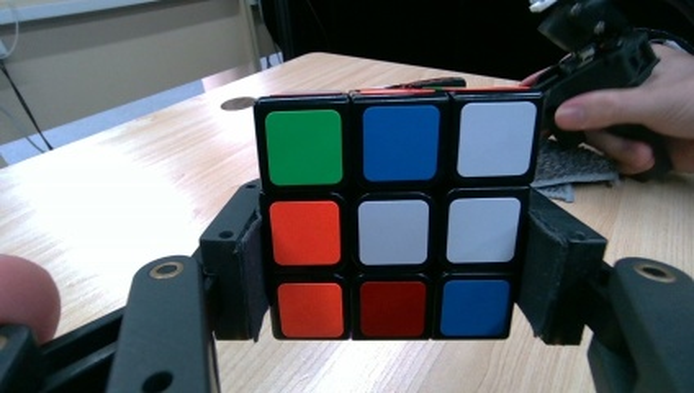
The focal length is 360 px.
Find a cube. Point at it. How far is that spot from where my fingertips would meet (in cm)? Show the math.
Where the fingertips would meet: pixel (376, 220), depth: about 11.4 cm
Cube: pixel (396, 218), depth: about 7.7 cm
Ahead = object depth - fingertip depth = 7.7 - 11.4 = -3.7 cm
Right of the fingertips: about 0.1 cm
Down from the fingertips: about -0.3 cm
Distance = sqrt(ahead^2 + right^2 + down^2) = sqrt((-3.7)^2 + 0.1^2 + (-0.3)^2) = 3.7 cm
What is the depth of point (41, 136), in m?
1.24
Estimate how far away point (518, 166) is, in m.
0.07
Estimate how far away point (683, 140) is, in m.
0.26
